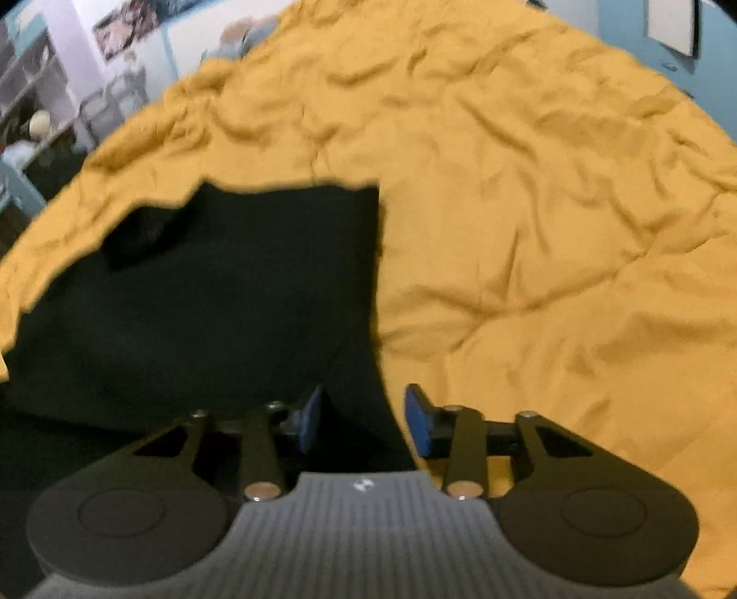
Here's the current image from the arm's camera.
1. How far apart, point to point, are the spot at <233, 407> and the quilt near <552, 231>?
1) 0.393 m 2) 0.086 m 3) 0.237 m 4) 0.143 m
3)
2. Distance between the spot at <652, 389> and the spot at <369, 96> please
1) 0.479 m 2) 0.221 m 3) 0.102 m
1)
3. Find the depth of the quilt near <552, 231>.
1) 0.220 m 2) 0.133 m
1)
